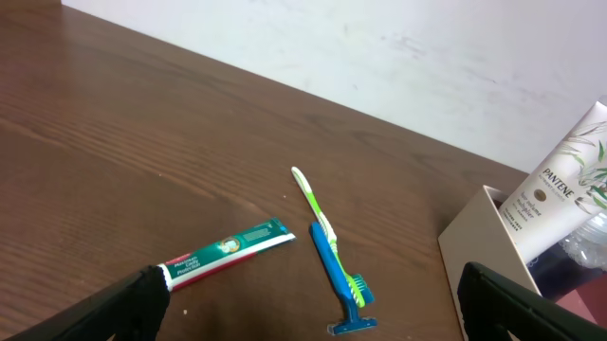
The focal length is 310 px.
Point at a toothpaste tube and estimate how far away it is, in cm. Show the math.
Position in the image: (203, 261)
Edge pixels: (222, 239), (232, 264)
Span in pixels = sqrt((232 - 222)**2 + (264 - 239)**2) = 27 px
Real span ~ 2.2 cm
Depth = focal length * real span / span in pixels = 310 * 2.2 / 27 = 25.3 cm
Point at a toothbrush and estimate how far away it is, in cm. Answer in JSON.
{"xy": [358, 289], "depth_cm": 27.4}
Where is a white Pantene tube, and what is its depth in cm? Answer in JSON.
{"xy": [560, 198], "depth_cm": 24.9}
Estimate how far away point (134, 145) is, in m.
0.345
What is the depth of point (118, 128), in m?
0.357
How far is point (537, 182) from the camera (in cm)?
26.7
